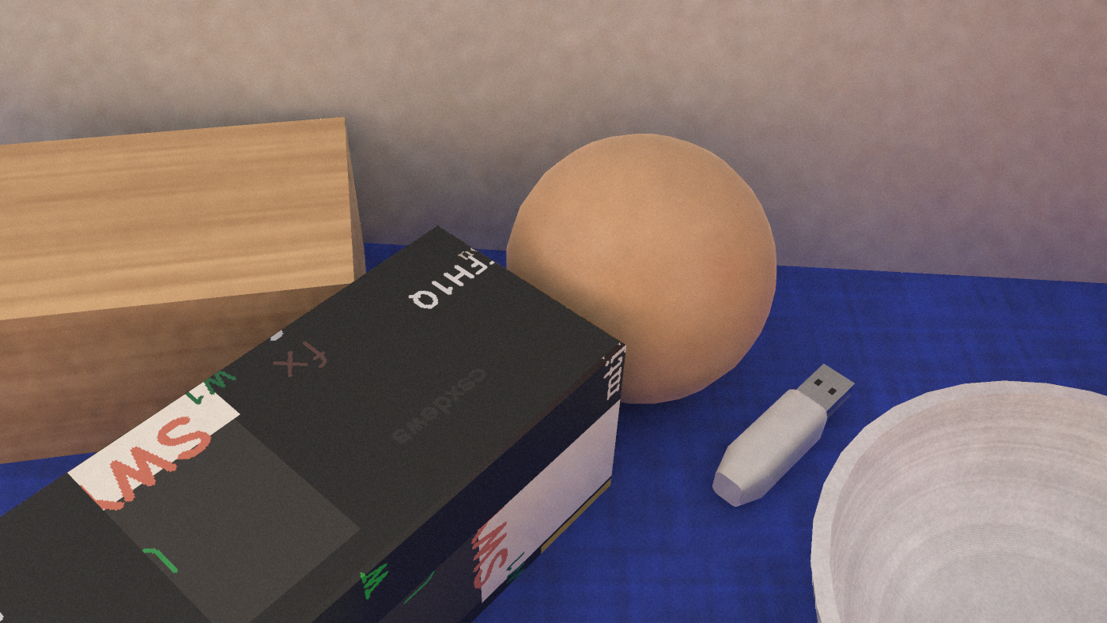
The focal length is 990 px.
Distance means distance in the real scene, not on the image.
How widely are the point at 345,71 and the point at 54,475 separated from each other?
0.344 ft

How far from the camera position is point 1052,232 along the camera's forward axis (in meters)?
0.242

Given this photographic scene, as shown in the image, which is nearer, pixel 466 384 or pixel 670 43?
pixel 466 384

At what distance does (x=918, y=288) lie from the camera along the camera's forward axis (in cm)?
25.0

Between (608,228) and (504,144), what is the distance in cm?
5.8

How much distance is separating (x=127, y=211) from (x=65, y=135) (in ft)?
0.171

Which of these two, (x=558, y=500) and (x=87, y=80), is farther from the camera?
(x=87, y=80)

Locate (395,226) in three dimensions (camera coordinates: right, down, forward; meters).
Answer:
(-0.040, -0.022, 0.252)

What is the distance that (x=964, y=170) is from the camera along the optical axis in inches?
9.07

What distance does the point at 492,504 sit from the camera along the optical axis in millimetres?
164

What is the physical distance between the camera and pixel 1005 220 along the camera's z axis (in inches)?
9.47

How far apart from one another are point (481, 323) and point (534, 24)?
72mm

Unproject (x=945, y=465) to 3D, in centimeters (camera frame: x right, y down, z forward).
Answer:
(7.5, 3.0, 19.1)

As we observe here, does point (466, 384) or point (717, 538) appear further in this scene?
point (717, 538)

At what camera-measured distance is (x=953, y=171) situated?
23.1cm

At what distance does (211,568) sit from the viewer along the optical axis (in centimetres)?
14.1

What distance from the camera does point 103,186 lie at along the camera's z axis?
0.206 meters
